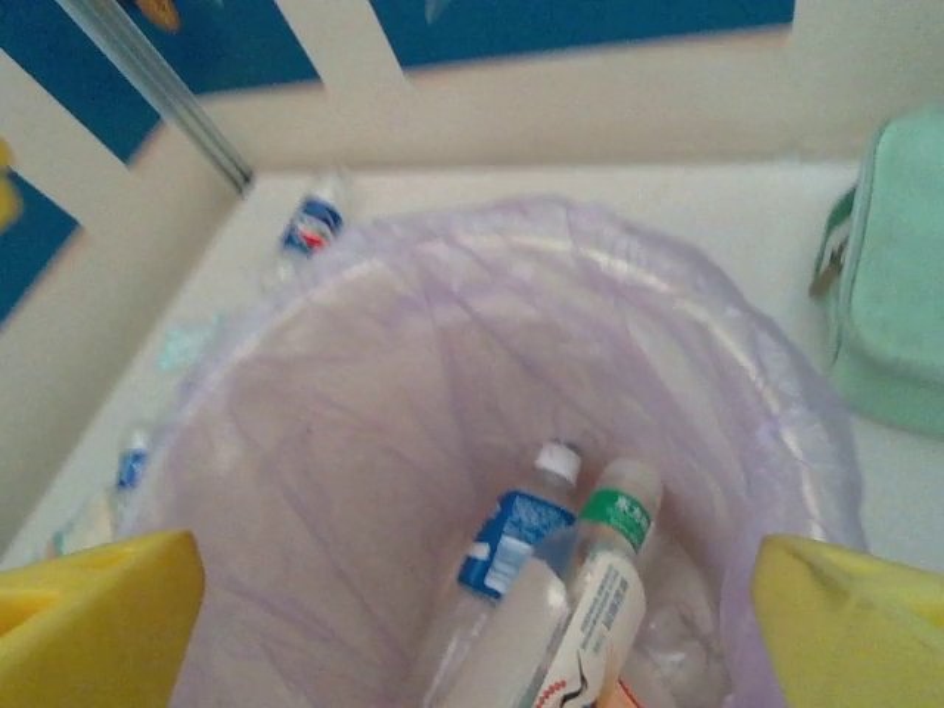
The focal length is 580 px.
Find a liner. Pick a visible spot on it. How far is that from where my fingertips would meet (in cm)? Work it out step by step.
Where the fingertips would meet: pixel (477, 561), depth ≈ 9.4 cm
Liner: pixel (339, 428), depth ≈ 32.4 cm
Ahead = object depth - fingertip depth = 32.4 - 9.4 = 23.0 cm
Right of the fingertips ≈ -7.3 cm
Down from the fingertips ≈ 0.8 cm
Distance = √(ahead² + right² + down²) = √(23.0² + (-7.3)² + 0.8²) = 24.1 cm
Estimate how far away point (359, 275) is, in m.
0.272
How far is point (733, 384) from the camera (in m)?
0.194
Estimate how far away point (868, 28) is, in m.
0.492
